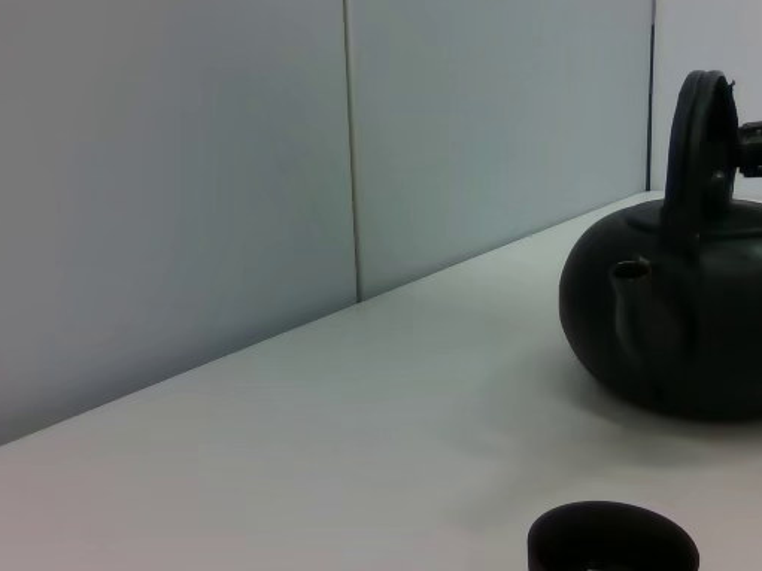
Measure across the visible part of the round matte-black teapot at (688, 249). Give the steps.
Real span ≈ 15.3 cm
Edges: (688, 78), (688, 416)
Span in the image = 416 - 78 = 338 px
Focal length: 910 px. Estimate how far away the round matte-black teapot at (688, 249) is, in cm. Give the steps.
Distance from the camera = focal length × real span / span in the image = 910 × 15.3 / 338 = 41.2 cm
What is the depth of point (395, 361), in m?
0.510
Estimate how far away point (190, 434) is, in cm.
43.9
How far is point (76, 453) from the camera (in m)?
0.428
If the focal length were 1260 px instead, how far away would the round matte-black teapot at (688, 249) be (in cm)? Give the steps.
Distance from the camera = focal length × real span / span in the image = 1260 × 15.3 / 338 = 57.0 cm
